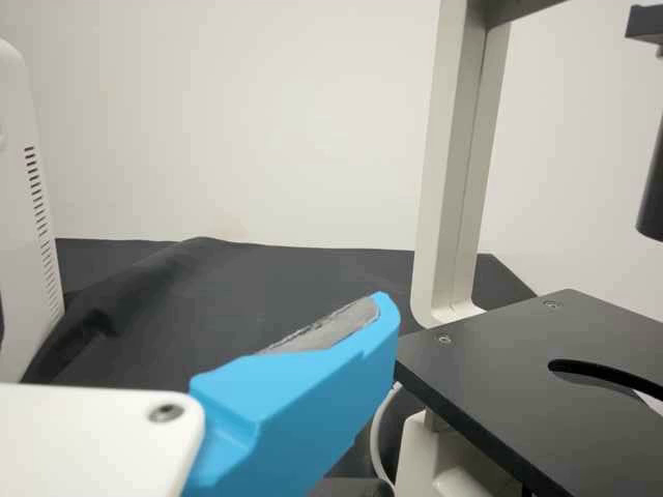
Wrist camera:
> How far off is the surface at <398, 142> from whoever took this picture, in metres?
Approximately 1.017 metres.
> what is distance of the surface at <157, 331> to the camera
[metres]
Approximately 0.643 metres.
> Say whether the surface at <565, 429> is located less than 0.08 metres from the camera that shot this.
No.
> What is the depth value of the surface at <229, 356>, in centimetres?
Approximately 58.9 centimetres.
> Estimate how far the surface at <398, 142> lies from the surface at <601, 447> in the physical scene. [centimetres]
Approximately 89.4 centimetres.
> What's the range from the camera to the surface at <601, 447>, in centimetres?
Approximately 18.2 centimetres.
